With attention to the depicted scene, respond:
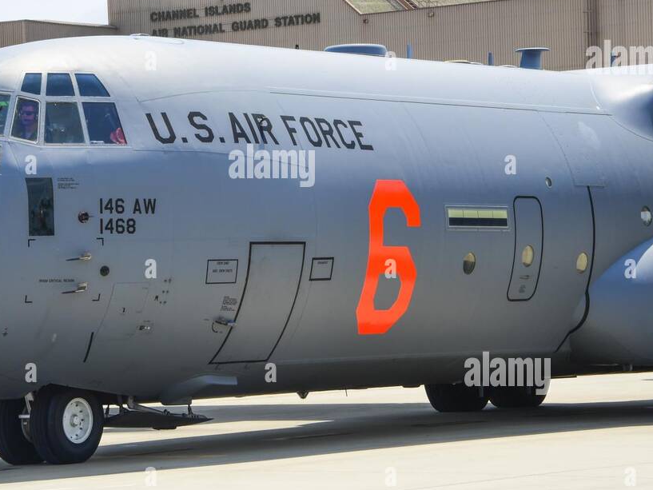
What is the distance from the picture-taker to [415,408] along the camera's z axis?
24.0 metres

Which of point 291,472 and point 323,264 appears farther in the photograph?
point 323,264

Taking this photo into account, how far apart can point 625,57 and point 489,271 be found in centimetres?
3042

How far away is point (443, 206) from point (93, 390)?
508 cm

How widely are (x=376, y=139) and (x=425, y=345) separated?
2674 millimetres

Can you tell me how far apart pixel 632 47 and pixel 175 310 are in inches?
1393

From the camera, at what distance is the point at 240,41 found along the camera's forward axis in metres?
64.9

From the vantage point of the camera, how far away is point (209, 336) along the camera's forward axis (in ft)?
51.6

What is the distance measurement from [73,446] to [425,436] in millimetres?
4941

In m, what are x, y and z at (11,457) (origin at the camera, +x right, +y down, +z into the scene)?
(-3.39, 2.29, 15.40)

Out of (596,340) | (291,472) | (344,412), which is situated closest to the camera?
(291,472)

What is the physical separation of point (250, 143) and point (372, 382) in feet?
12.0

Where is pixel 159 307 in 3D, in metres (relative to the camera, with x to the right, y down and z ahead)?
(-1.77, 0.66, 15.16)

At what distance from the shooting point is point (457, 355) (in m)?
18.5

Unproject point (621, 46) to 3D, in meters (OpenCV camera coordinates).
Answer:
(9.84, -6.62, 48.08)

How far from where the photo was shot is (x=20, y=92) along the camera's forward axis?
14748 millimetres

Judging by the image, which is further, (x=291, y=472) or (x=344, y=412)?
(x=344, y=412)

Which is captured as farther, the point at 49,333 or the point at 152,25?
the point at 152,25

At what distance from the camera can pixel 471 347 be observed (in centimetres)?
1851

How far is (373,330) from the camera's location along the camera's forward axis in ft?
56.5

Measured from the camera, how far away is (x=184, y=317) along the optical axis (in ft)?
50.5

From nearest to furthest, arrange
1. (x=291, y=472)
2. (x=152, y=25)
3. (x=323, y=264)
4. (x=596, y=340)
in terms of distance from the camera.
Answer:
(x=291, y=472) → (x=323, y=264) → (x=596, y=340) → (x=152, y=25)

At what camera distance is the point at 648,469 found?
44.1 ft
